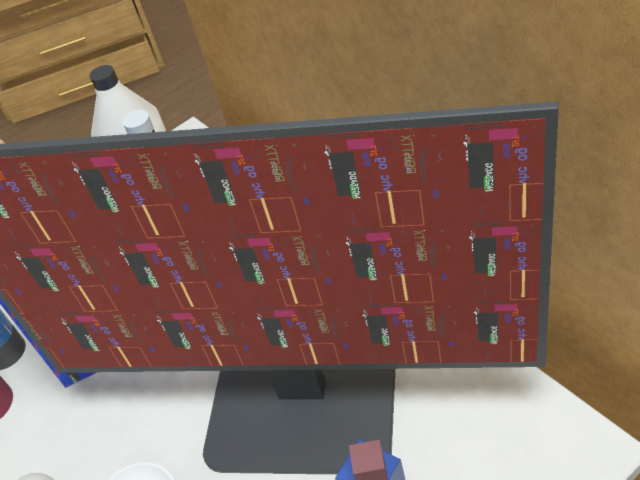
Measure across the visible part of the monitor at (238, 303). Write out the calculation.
Physical size ≈ 55.5 cm
Opposite edges: (17, 320), (549, 280)
Size in the image = √((549 - 17)² + (320 - 280)²) = 534 px
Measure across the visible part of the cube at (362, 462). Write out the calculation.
Physical size ≈ 2.7 cm
Opposite edges: (352, 465), (383, 459)
Size in the image = √((383 - 352)² + (465 - 459)²) = 32 px
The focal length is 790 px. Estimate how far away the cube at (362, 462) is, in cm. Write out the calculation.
Distance = focal length × physical size / size in the image = 790 × 2.7 / 32 = 66.7 cm
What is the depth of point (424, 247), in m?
0.704
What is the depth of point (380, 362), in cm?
84.9
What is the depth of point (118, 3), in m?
2.664
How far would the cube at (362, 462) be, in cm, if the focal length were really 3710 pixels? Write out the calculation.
Distance = focal length × physical size / size in the image = 3710 × 2.7 / 32 = 313.0 cm
